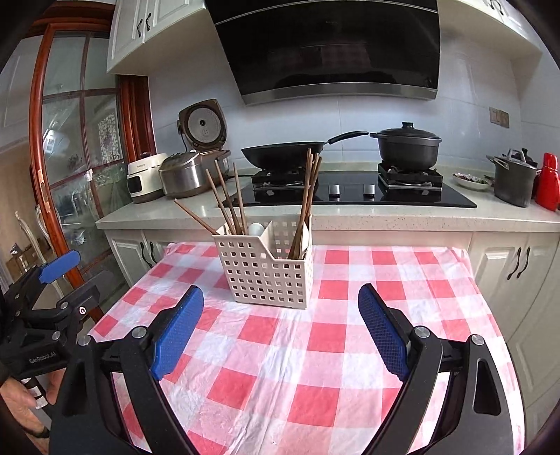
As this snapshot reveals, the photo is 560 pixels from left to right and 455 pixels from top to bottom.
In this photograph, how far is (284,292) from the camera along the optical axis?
1.145 feet

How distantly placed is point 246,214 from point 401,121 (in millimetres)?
856

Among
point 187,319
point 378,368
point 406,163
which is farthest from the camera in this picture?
point 406,163

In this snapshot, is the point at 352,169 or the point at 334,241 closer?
the point at 334,241

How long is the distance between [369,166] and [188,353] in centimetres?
100.4

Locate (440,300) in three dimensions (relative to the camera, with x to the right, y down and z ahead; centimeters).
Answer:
(29.6, 12.8, 30.6)

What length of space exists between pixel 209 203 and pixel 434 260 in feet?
2.316

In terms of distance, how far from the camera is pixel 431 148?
0.528m

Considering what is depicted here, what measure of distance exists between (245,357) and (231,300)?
0.465ft

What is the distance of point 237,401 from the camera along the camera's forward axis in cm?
21.2

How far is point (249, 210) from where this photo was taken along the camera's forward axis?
581mm

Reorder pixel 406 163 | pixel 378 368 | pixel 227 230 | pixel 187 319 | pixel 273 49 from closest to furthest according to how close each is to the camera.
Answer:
pixel 187 319, pixel 378 368, pixel 227 230, pixel 406 163, pixel 273 49

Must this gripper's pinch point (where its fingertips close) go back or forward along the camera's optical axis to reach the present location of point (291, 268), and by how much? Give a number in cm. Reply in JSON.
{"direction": "forward", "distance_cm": 19.3}

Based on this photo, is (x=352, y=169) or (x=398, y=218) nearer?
(x=398, y=218)

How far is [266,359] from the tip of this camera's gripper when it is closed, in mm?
208

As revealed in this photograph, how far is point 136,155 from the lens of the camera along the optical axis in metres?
1.146

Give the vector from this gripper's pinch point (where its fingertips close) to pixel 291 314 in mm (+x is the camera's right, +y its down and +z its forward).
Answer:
(16, 106, 224)

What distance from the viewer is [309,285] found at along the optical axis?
1.208 feet

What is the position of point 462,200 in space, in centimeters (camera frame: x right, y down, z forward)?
(54.7, -9.5, 47.9)

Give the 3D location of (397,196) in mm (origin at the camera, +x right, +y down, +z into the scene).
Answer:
(335, -101, 556)

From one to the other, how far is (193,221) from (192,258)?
11.3 centimetres

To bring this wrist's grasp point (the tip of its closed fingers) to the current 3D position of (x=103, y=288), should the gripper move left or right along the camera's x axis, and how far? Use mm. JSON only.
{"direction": "left", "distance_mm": 125}

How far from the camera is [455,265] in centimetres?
38.0

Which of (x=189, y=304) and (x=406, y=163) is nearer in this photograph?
(x=189, y=304)

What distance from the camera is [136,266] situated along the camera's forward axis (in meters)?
0.857

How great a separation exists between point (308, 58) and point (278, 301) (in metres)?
0.876

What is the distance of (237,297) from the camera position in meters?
0.386
